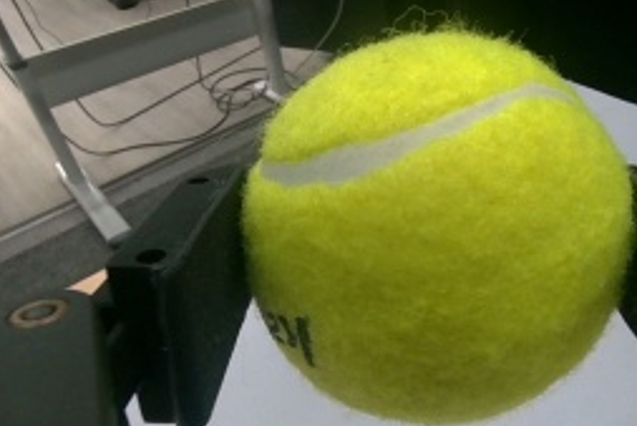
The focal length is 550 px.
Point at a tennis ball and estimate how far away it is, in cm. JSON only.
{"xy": [436, 190], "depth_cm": 7.9}
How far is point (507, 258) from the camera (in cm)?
8.2
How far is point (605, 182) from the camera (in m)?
0.09
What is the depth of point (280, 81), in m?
2.07
